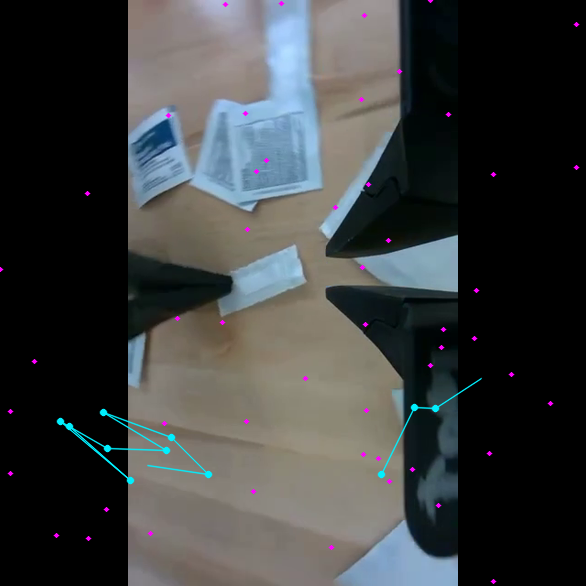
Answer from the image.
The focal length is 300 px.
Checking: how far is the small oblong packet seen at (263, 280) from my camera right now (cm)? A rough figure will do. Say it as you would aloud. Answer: seventeen centimetres
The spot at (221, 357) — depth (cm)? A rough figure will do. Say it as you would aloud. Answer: eighteen centimetres
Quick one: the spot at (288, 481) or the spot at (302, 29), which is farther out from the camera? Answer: the spot at (288, 481)
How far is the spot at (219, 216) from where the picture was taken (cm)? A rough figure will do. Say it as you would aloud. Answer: eighteen centimetres
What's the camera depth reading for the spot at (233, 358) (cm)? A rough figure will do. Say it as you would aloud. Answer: eighteen centimetres
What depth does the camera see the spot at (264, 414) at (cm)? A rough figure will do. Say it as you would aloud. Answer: eighteen centimetres
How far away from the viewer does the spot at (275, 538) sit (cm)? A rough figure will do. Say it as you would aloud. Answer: eighteen centimetres
